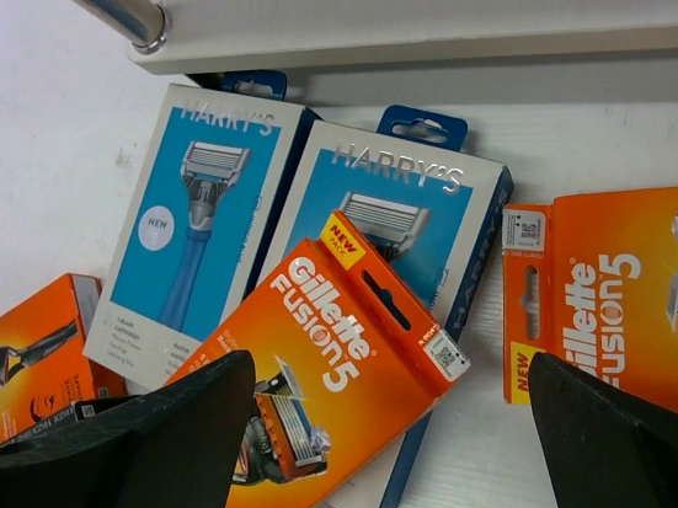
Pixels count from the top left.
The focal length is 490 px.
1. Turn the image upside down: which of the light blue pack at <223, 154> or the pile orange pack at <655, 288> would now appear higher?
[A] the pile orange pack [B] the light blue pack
A
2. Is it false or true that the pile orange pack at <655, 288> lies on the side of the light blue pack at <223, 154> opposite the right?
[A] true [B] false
B
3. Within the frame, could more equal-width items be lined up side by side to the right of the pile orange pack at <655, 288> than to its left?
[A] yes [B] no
B
